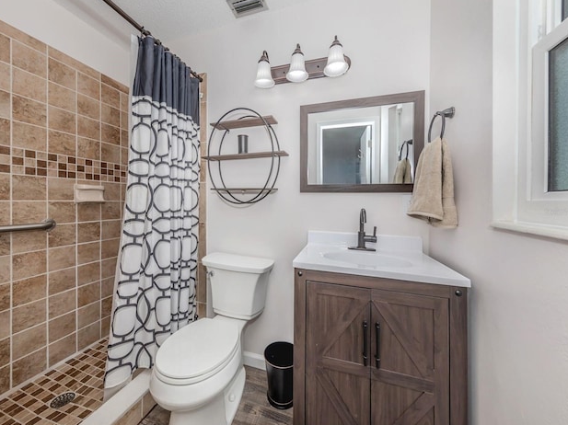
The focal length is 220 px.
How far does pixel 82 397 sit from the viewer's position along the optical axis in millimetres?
1286

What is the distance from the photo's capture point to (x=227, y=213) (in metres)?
1.71

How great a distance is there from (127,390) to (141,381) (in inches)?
2.9

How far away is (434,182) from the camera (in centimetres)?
104

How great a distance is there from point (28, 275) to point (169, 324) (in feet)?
2.97

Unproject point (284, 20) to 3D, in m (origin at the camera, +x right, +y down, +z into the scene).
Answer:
(0.01, -1.32, 1.54)

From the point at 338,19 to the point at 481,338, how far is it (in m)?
1.86

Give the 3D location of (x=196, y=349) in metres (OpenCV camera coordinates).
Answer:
(-0.43, 0.67, 1.10)

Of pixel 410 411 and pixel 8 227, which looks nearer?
pixel 410 411

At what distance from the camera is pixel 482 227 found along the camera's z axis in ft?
2.84

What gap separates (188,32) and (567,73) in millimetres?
2187

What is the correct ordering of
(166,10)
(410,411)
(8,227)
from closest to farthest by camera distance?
1. (410,411)
2. (8,227)
3. (166,10)

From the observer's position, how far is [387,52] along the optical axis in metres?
1.34

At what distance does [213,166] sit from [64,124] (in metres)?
1.00

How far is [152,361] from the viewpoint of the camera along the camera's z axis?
4.34 feet

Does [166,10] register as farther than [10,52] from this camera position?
Yes

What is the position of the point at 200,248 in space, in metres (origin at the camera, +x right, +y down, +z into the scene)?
(-0.66, 0.29, 1.78)

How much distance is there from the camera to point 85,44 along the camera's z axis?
164cm

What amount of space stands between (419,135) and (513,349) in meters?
1.06

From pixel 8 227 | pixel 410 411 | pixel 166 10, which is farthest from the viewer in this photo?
pixel 166 10

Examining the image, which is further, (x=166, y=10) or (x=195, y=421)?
(x=166, y=10)

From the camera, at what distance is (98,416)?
1068 mm

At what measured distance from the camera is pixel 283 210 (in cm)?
156
